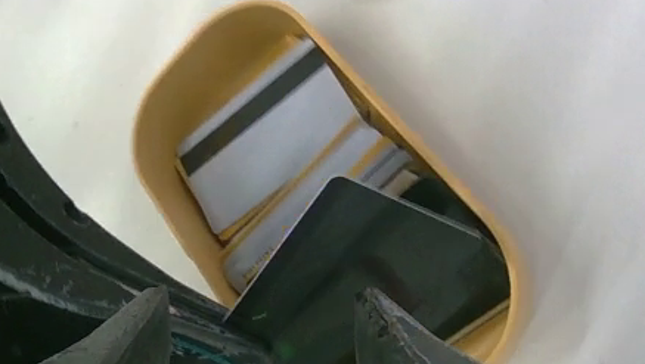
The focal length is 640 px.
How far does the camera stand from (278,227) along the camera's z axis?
0.26 meters

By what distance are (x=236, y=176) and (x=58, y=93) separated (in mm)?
164

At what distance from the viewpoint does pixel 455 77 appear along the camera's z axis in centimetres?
27.9

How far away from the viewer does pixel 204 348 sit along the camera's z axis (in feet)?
0.63

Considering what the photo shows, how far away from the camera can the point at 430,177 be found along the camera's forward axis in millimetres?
230

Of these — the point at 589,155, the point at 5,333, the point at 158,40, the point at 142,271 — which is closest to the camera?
the point at 5,333

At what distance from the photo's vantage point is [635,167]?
241 millimetres

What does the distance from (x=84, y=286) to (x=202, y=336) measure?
4.0cm

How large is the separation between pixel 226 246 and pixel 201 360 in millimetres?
84

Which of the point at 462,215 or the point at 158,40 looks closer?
the point at 462,215

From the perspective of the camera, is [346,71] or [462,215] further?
[346,71]

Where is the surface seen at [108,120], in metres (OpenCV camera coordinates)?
(-0.124, -0.036, 0.363)

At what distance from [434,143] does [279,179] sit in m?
0.07

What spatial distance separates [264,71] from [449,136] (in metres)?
0.09

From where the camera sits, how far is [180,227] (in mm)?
277

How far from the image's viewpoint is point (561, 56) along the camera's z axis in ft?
0.86

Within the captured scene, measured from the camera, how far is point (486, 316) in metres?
0.22

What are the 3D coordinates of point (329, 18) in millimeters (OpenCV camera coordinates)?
(3, -78, 313)

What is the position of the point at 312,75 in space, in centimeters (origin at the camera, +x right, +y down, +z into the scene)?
(-0.5, -4.7, 28.8)

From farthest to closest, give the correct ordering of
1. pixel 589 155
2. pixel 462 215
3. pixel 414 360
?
1. pixel 589 155
2. pixel 462 215
3. pixel 414 360

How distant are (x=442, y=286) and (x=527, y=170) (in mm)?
70

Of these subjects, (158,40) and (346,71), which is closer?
(346,71)

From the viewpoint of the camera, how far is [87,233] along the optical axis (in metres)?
0.18
